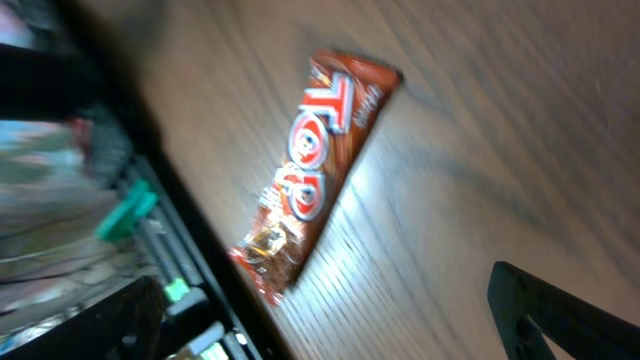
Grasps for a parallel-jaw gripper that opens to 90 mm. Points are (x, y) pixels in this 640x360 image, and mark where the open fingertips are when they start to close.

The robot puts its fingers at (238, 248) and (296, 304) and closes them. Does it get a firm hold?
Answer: No

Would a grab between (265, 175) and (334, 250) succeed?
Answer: Yes

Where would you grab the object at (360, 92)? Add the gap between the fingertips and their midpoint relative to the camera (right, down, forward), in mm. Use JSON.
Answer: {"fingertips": [[272, 170], [343, 218]], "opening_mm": 64, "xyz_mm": [-8, 10, 225]}

